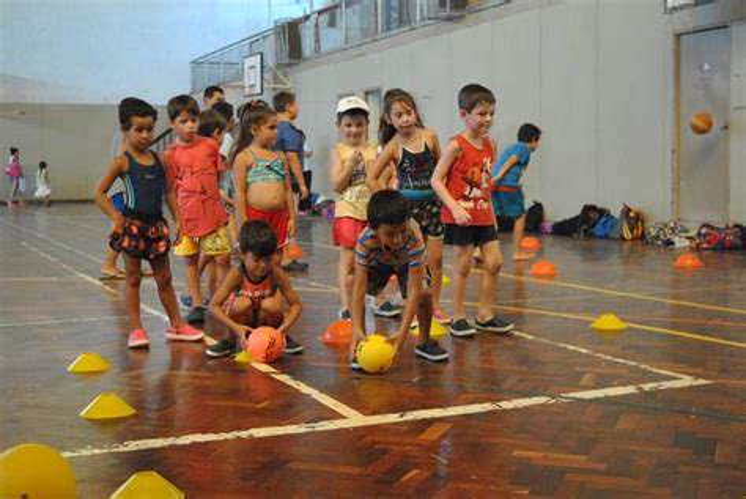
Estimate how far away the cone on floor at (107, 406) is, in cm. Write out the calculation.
Edges: (79, 413), (136, 410)
Real span: about 25.8 cm
Span in pixels = sqrt((136 - 79)^2 + (413 - 410)^2) = 57 px
Focal length: about 960 px
Depth = focal length * real span / span in pixels = 960 * 25.8 / 57 = 434.5 cm
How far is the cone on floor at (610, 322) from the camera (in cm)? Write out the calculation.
Edges: (590, 324), (626, 325)
Real span: about 24.5 cm
Span in pixels = sqrt((626 - 590)^2 + (325 - 324)^2) = 36 px
Depth = focal length * real span / span in pixels = 960 * 24.5 / 36 = 653.3 cm
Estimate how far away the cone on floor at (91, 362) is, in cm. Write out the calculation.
Edges: (67, 367), (110, 367)
Real span: about 24.0 cm
Span in pixels = 110 - 67 = 43 px
Depth = focal length * real span / span in pixels = 960 * 24.0 / 43 = 535.8 cm
